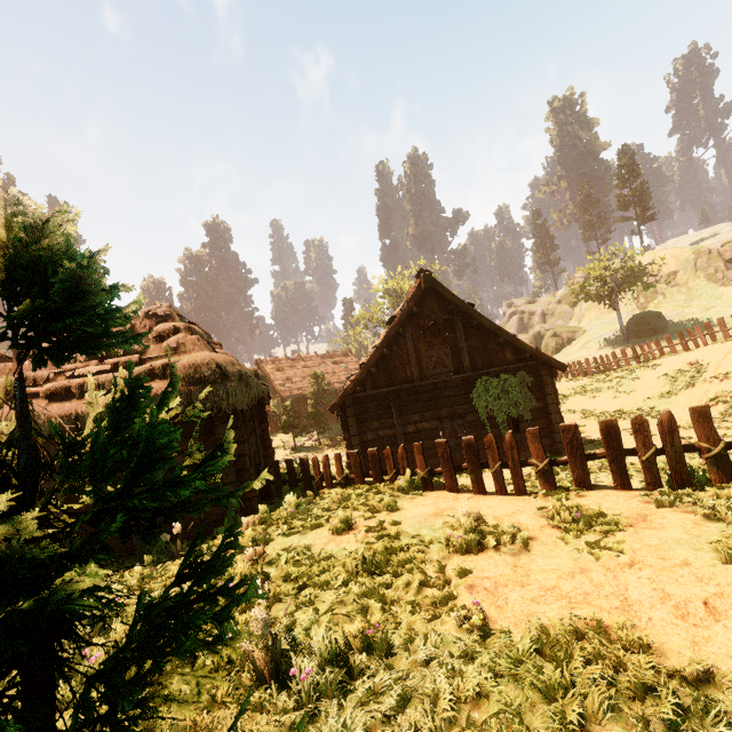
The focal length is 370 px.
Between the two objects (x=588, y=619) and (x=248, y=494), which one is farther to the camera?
(x=248, y=494)

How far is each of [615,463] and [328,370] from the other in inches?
1447

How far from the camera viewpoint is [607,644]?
301cm

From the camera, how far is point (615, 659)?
2.89 metres

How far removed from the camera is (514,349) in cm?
1477

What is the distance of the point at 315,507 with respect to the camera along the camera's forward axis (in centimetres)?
819

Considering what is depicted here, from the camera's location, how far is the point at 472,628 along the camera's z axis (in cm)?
362

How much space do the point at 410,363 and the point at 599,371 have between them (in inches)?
696

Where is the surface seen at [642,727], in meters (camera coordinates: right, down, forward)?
(1.78, 2.33, 2.36)

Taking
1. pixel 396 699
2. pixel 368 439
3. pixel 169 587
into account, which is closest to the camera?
pixel 169 587

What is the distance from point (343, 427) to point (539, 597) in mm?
10783

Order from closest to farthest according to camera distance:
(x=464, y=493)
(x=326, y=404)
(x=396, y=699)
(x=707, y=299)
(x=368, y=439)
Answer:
(x=396, y=699) → (x=464, y=493) → (x=368, y=439) → (x=326, y=404) → (x=707, y=299)

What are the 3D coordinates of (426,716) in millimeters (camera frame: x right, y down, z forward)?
(457, 2668, 2785)

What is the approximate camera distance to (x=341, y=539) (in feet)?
20.5

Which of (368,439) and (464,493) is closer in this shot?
(464,493)

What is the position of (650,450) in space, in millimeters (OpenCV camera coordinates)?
(4753, 1406, 6121)

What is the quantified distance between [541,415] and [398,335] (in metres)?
6.39

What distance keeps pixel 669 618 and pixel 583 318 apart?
61.9 metres

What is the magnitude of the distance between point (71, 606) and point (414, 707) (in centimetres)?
291

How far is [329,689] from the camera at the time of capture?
3035mm

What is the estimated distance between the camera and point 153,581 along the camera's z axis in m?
5.88

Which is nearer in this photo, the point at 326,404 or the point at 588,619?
the point at 588,619

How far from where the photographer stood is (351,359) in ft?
149
